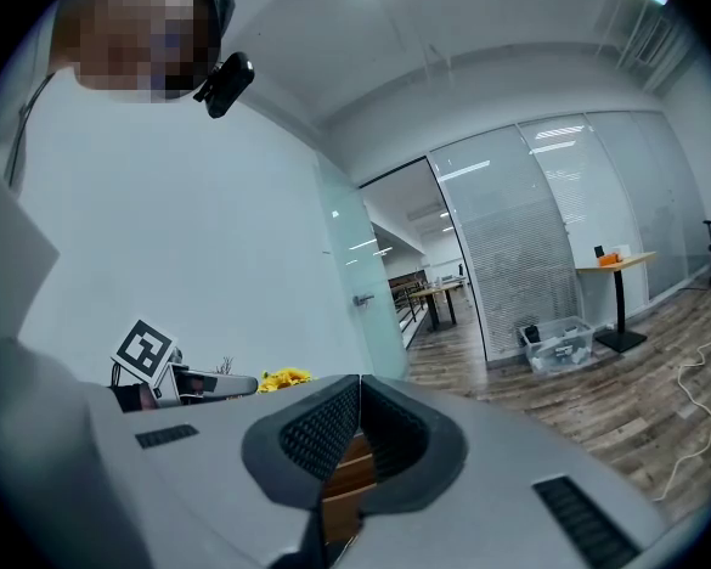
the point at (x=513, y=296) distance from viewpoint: 1.45 m
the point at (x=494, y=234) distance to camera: 1.50 m
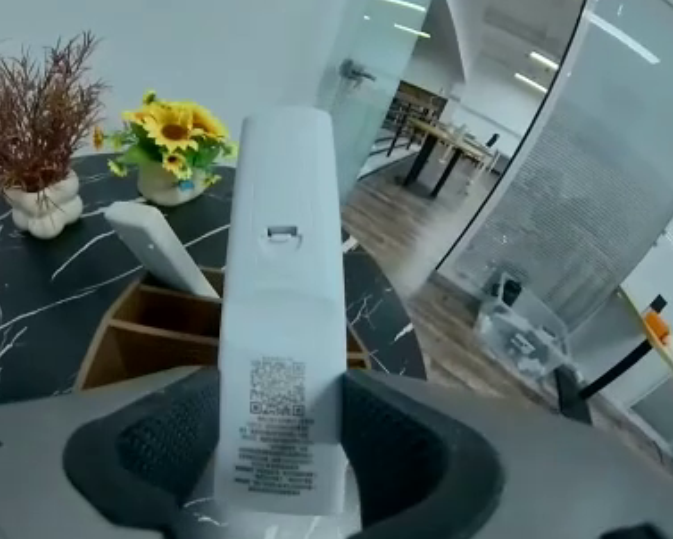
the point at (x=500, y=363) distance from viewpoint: 1.60 m
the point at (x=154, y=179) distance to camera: 0.35 m
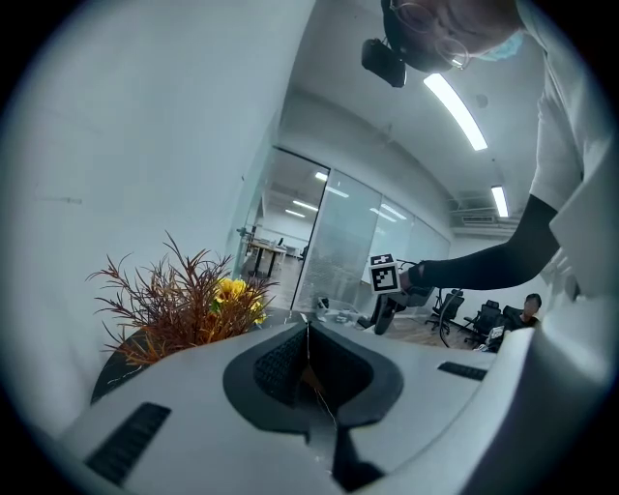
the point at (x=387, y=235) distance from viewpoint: 2.60 m
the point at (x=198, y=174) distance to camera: 0.44 m
